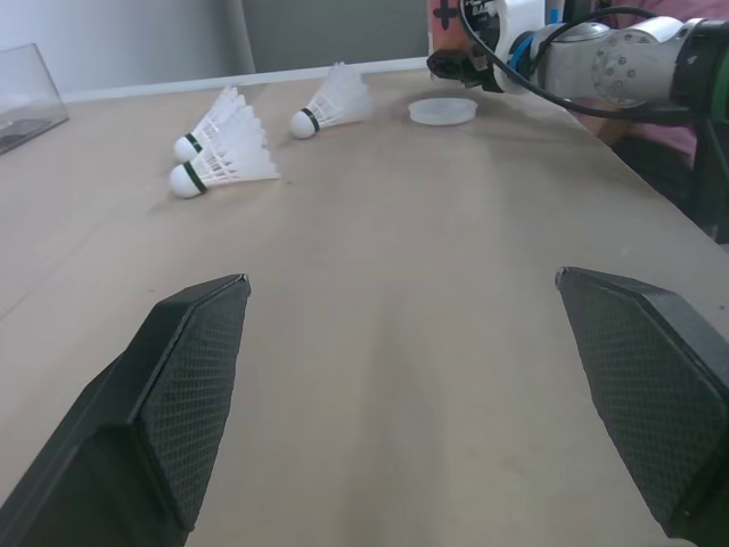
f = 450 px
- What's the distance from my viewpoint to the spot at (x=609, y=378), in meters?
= 0.079
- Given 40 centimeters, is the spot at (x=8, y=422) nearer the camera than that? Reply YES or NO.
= YES
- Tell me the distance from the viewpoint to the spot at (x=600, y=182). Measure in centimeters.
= 31.0
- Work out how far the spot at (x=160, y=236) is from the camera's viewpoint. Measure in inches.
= 12.0
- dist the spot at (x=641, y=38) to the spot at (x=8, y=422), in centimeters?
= 42.5
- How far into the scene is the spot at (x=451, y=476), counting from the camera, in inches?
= 6.1
